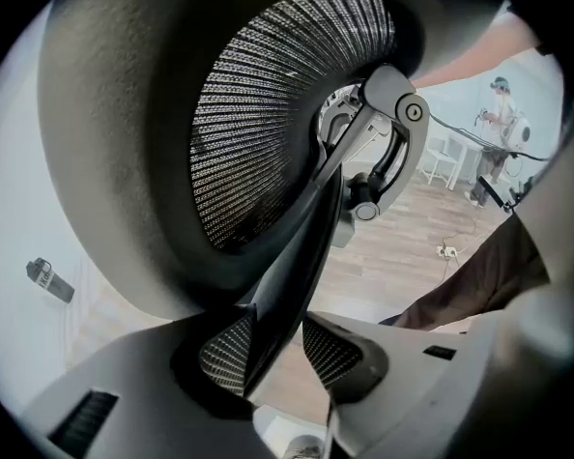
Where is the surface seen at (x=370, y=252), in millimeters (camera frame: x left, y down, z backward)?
(-719, 196, -1150)

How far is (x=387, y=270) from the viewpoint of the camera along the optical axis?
1005 millimetres

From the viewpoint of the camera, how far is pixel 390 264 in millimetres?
1029

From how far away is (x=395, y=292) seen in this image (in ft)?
2.873

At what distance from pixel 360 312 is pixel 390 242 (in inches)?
27.42

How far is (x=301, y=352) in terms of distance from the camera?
0.758m

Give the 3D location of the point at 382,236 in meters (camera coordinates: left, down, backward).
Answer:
(-0.889, 0.058, -1.229)

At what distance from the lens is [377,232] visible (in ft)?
4.176

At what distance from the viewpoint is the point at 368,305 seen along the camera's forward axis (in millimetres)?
875

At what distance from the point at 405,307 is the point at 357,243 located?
659mm

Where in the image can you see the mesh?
(282, 114)

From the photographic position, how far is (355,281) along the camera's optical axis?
3.347ft

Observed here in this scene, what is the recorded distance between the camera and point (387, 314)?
0.797 meters

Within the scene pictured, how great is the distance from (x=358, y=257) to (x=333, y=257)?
0.699ft

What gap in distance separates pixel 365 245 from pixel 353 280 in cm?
36.0
